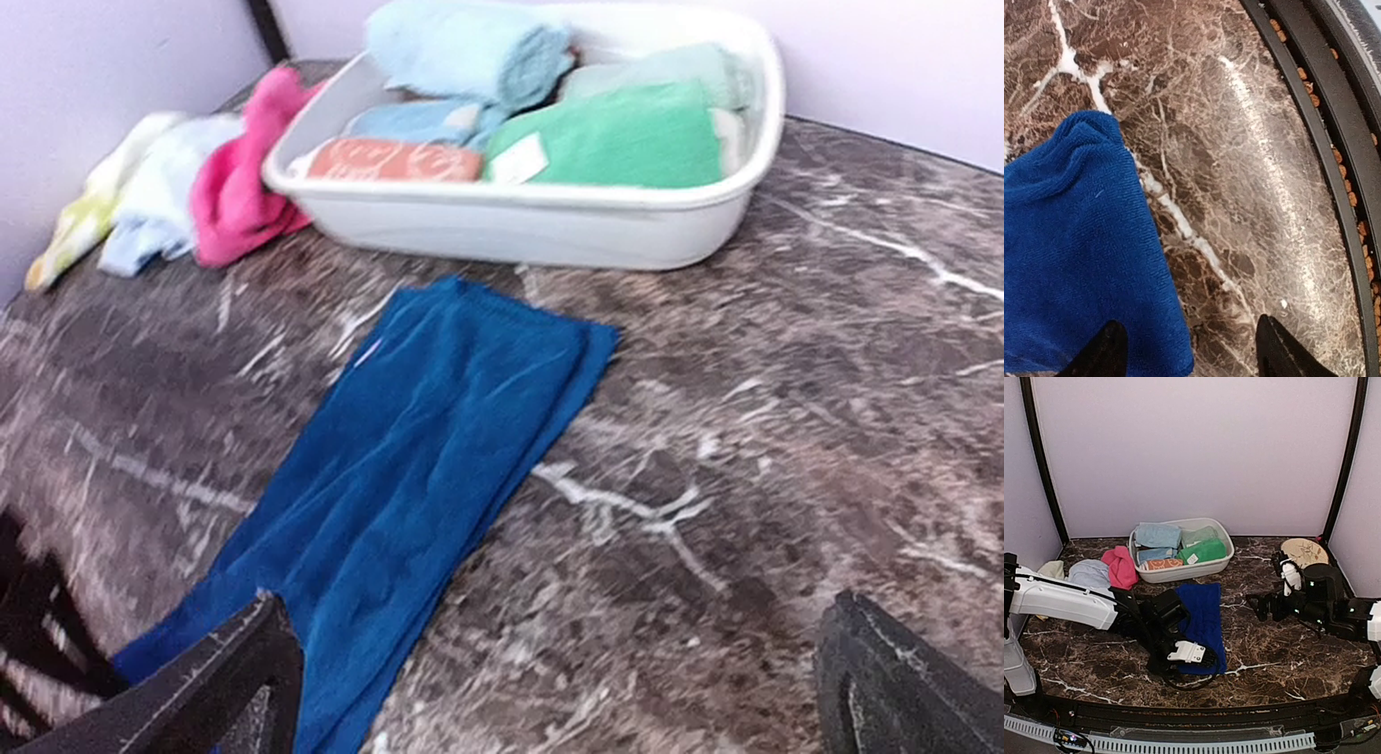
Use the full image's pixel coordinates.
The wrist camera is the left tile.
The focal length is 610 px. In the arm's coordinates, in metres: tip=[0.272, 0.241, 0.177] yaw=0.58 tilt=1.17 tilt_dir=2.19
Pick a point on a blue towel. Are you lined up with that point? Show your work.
Blue towel: at (421, 468)
Spot straight below the gripper: (604, 718)
Error right in the image ~ -0.089 m
Error up in the image ~ 0.124 m
Image right, in the arm's axes = (cos(yaw), sin(yaw)) = (cos(0.58), sin(0.58)) = (0.836, 0.548)
Image up, in the arm's axes = (-sin(yaw), cos(yaw)) = (-0.548, 0.836)
Move = error right * image right + error up * image up = -0.089 * (0.836, 0.548) + 0.124 * (-0.548, 0.836) = (-0.142, 0.055) m
New position = tip + move = (0.272, 0.241) + (-0.142, 0.055) = (0.130, 0.296) m
Distance to move = sqrt((-0.142)**2 + 0.055**2) = 0.152 m
Lined up (within 0.02 m)? 0.152 >= 0.02, so no
